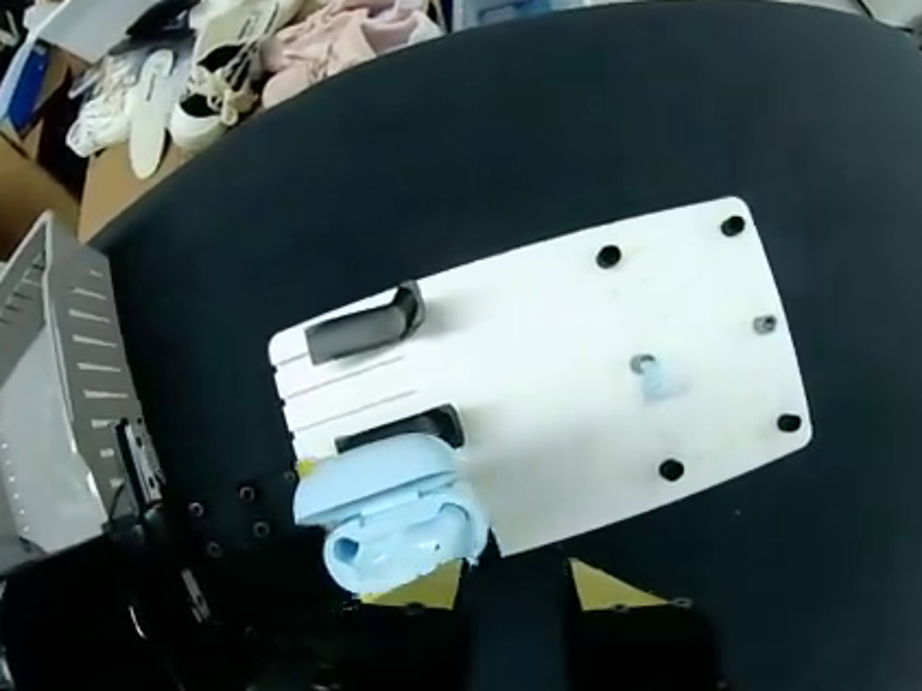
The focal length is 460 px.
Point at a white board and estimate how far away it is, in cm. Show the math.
Position in the image: (532, 337)
Edges: (502, 256), (586, 530)
Size in the image = √((586 − 502)² + (530 − 256)²) = 287 px
Real size ≈ 15.7 cm
Depth = focal length × real size ÷ size in the image = 460 × 15.7 ÷ 287 = 25.2 cm
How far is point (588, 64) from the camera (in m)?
0.249
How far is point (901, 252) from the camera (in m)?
0.250
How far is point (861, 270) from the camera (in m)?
0.250
